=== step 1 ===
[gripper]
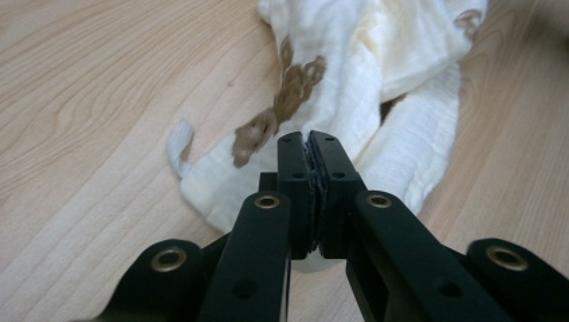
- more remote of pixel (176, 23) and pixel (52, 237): pixel (176, 23)
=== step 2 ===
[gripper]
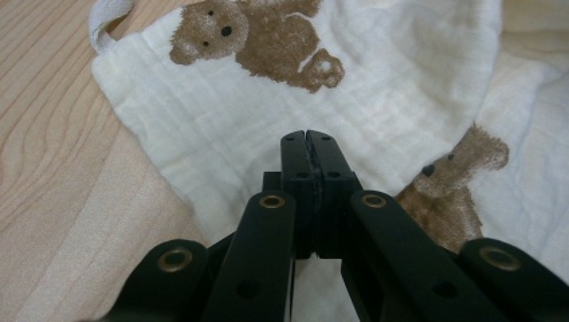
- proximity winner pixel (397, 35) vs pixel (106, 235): pixel (106, 235)
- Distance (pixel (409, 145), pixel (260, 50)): 7.4 cm
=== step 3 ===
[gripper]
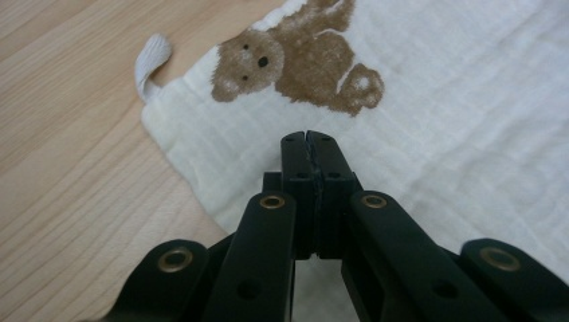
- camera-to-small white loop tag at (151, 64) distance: 13.3 cm
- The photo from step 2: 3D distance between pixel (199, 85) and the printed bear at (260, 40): 3.3 cm
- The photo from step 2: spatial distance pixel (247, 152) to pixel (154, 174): 3.7 cm
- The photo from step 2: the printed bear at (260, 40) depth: 12.9 cm
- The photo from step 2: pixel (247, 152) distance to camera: 11.6 cm
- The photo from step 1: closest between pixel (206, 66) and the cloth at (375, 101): the cloth at (375, 101)
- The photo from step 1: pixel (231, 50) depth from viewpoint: 19.1 cm
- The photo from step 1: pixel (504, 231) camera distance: 16.4 cm
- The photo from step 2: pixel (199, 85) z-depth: 12.2 cm
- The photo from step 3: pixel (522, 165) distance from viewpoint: 10.7 cm
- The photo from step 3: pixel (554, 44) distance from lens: 11.9 cm
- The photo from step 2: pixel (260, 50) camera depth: 12.8 cm
